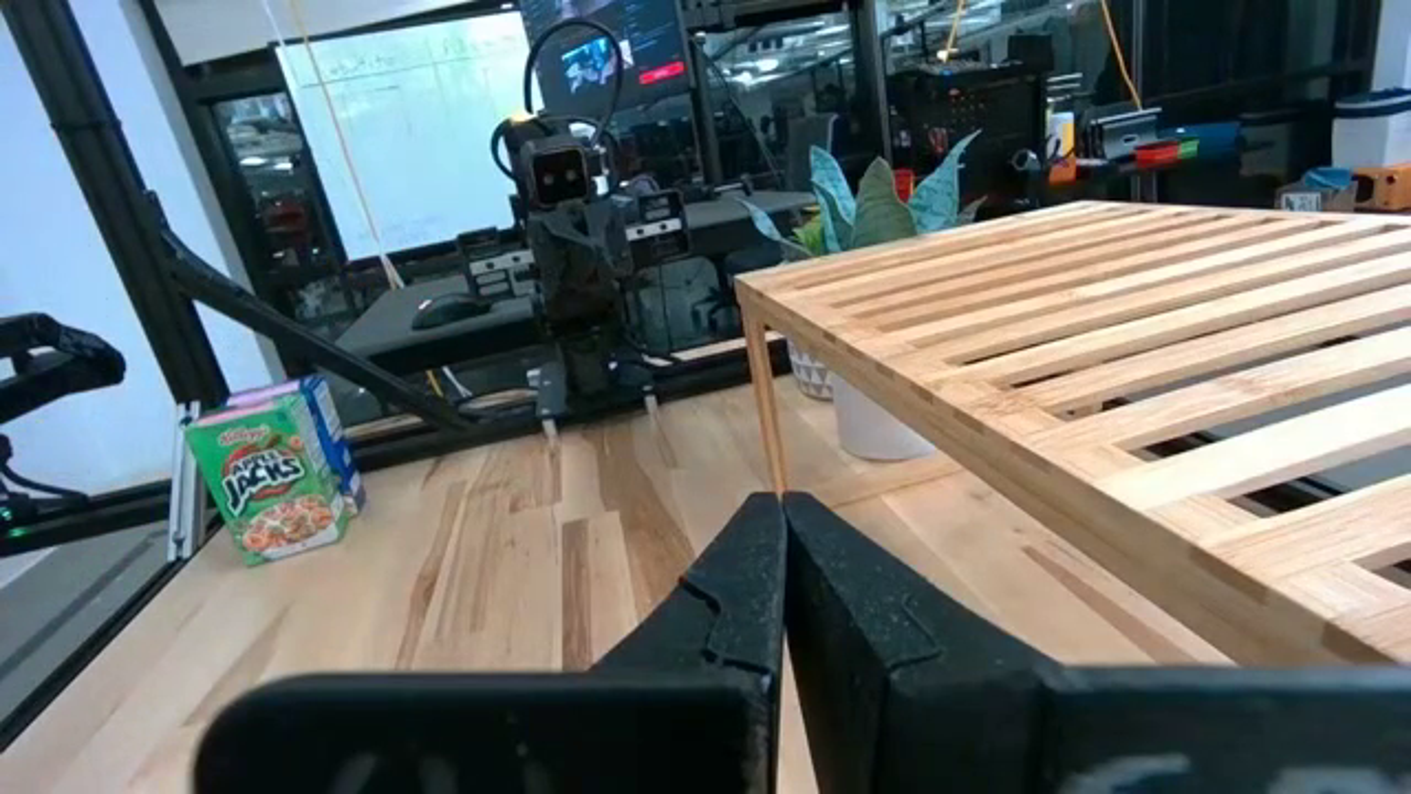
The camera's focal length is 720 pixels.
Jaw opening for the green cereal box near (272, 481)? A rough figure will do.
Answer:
around 88 millimeters
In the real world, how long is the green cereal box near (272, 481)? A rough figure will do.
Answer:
around 125 millimeters
